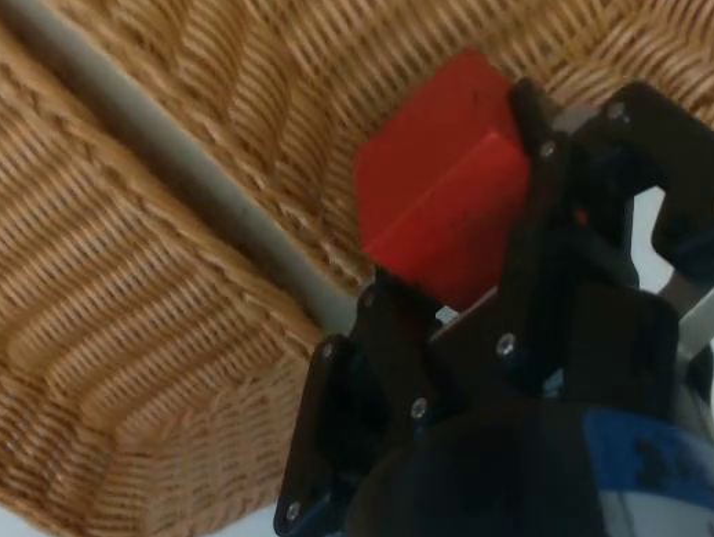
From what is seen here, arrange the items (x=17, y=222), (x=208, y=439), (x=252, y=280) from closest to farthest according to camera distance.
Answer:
(x=252, y=280), (x=17, y=222), (x=208, y=439)

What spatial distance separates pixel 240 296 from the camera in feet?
1.065

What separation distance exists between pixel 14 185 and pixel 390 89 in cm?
16.7

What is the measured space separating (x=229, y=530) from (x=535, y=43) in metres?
0.365

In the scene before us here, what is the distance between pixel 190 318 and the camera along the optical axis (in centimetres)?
40.5

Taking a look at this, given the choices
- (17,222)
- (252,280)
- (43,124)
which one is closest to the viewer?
(43,124)

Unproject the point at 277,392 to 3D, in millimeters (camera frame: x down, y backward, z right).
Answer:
(63, -423, -40)

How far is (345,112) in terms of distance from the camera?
0.331 meters

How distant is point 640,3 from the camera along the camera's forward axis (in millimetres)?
303

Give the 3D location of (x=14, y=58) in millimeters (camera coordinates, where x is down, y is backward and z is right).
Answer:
(-65, -268, -107)

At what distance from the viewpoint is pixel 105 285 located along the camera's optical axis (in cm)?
39.5

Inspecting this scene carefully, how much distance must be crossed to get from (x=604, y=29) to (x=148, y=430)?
30.7 cm

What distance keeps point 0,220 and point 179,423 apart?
5.67 inches

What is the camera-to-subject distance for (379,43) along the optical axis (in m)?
0.313

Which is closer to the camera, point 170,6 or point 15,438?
point 170,6

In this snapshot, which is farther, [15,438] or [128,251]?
[15,438]

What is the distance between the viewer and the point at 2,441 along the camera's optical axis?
420mm

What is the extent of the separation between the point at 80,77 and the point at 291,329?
12.2cm

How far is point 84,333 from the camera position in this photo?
16.33 inches

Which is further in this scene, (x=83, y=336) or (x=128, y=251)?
(x=83, y=336)

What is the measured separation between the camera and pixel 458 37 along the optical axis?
31.0 cm

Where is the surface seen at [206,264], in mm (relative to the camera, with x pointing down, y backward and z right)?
(-2, -315, -57)

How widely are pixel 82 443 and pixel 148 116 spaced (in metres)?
0.207
